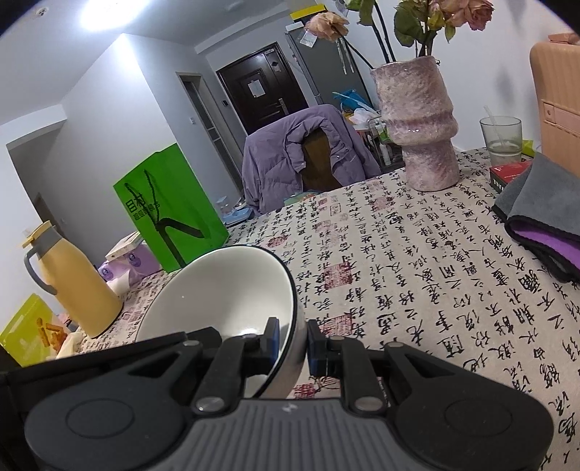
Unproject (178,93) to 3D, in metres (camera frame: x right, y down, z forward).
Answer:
(-1.410, -2.122, 2.708)

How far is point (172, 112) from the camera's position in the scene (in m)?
2.516

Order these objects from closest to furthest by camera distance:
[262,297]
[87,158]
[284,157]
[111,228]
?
[262,297] → [284,157] → [87,158] → [111,228]

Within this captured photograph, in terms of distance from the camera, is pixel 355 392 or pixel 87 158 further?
pixel 87 158

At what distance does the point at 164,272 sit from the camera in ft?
2.241

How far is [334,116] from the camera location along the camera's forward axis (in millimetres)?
1025

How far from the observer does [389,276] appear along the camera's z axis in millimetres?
328

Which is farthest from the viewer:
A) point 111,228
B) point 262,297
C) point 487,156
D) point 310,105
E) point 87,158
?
point 310,105

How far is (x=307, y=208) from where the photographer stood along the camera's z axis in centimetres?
61.4

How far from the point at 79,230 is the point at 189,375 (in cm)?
452.4

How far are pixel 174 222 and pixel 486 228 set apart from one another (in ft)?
2.004

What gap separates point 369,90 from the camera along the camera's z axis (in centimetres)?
233.0

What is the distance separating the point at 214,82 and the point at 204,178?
2.393m

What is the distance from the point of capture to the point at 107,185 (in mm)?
2792

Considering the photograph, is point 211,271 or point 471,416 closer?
point 471,416

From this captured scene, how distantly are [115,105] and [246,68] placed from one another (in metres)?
2.557

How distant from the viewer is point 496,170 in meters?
0.344

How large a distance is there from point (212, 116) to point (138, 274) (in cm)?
380.4

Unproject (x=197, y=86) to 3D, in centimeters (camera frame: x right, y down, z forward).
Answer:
(-145.1, -273.0, 336.8)

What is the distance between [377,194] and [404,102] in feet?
0.680

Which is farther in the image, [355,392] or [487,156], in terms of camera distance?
[487,156]

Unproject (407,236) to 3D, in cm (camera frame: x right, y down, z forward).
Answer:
(17.4, -3.7, 37.4)

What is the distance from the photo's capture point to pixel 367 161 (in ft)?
3.657
